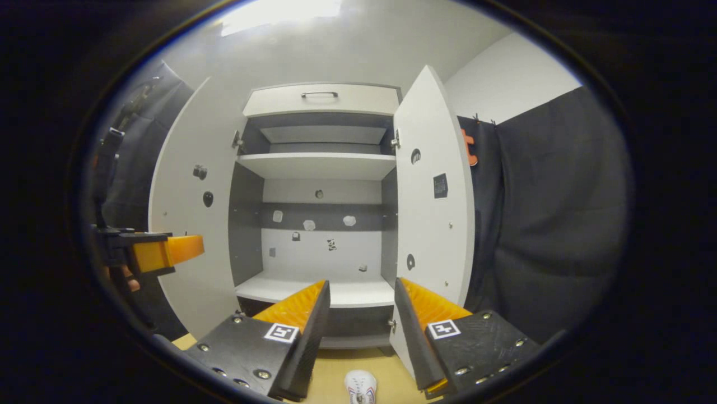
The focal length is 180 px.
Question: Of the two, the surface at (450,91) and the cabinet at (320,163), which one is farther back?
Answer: Looks like the surface at (450,91).

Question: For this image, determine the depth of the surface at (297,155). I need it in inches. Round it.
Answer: Close to 17 in.

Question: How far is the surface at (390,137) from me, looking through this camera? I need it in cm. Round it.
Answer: Somewhere near 54 cm.

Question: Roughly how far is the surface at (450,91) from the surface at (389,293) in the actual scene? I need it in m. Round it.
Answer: About 2.54 m apart.

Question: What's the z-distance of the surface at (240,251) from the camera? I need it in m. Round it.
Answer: It's 0.46 m away.

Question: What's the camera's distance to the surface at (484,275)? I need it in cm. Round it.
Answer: Close to 83 cm.

